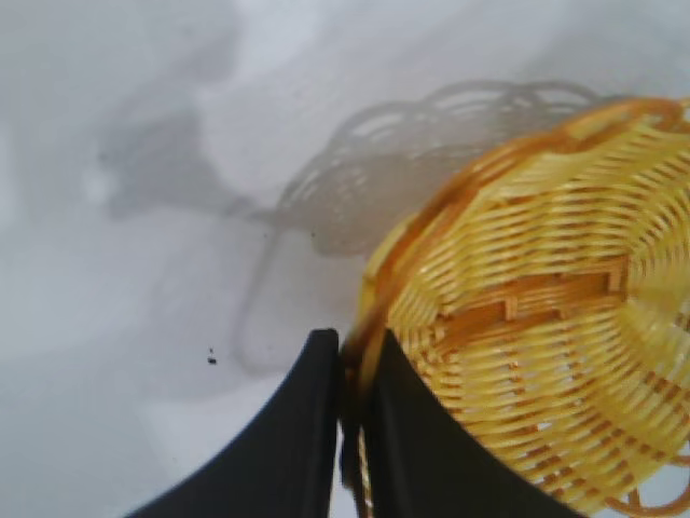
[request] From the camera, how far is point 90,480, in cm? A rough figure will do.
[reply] 18cm.
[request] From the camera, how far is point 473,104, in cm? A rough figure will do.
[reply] 17cm.
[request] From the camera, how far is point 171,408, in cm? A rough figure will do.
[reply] 18cm.
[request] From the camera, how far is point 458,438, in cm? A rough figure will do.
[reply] 8cm.
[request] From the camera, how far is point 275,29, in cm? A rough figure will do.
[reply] 16cm.
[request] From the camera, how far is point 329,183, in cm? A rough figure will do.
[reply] 17cm.
